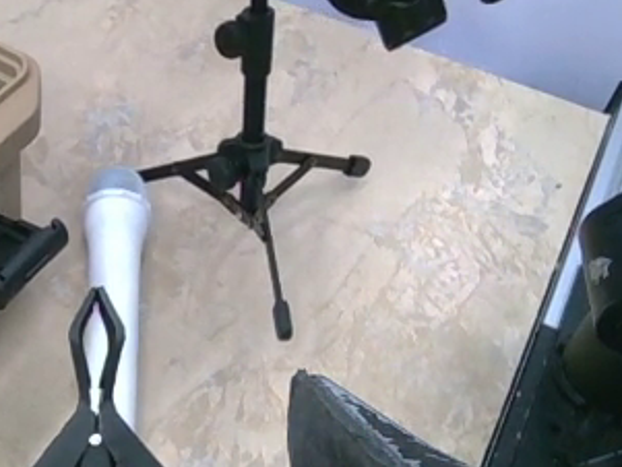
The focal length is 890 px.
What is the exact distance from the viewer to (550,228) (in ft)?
2.278

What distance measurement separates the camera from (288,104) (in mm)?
738

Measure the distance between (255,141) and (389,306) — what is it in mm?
146

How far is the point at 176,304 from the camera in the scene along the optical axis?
59.0 centimetres

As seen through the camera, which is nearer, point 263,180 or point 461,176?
point 263,180

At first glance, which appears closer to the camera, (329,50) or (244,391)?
(244,391)

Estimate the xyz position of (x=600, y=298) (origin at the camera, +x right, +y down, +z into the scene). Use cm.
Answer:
(14.4, 3.4, 50.2)

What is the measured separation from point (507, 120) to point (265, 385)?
12.93 inches

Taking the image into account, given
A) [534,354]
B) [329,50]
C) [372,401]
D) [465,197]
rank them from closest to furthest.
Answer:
1. [372,401]
2. [534,354]
3. [465,197]
4. [329,50]

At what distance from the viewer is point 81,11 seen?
777 millimetres

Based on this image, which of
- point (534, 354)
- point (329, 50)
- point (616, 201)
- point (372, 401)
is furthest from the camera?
point (329, 50)

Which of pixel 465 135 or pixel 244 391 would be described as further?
pixel 465 135

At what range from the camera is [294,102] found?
739mm

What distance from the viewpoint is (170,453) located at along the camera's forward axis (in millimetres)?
522

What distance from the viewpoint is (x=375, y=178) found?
2.294ft

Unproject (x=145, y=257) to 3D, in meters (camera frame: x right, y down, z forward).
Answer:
(-0.116, 0.017, 0.611)

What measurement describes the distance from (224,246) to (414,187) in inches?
6.24

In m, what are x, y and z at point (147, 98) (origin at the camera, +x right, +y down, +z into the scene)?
(-0.134, -0.111, 0.717)

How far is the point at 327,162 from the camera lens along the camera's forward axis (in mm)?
684

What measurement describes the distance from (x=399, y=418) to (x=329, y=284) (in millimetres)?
106

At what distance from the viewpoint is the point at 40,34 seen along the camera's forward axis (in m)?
0.748

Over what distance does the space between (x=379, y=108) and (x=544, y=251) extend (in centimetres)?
17.3

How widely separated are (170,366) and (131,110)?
0.789 ft
